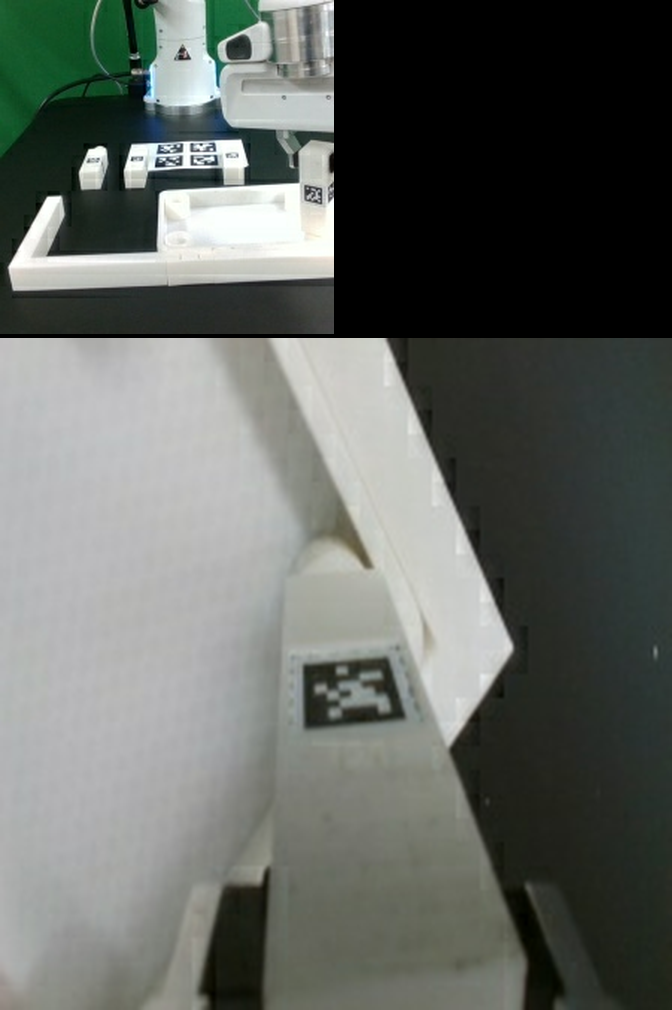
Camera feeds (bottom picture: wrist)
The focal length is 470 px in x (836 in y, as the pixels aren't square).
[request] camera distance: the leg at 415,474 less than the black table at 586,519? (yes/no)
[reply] Yes.
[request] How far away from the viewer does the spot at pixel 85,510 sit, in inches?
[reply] 6.6in or so.
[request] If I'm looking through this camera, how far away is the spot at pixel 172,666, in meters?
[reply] Somewhere near 0.179m.
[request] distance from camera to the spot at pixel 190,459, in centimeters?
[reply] It's 16.8cm away.
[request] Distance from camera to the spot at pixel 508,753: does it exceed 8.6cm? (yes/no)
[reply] Yes.
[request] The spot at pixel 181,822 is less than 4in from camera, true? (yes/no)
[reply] No.
